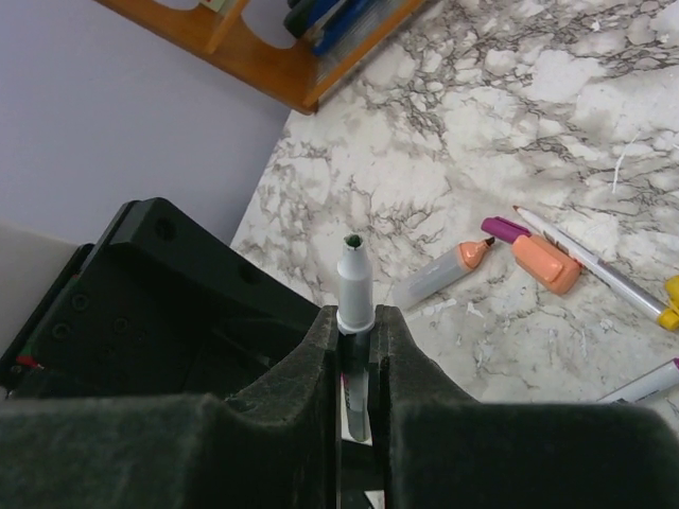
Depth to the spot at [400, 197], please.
43.9 centimeters.
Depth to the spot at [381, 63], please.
53.8 centimeters.
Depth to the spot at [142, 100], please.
66.4 centimeters.
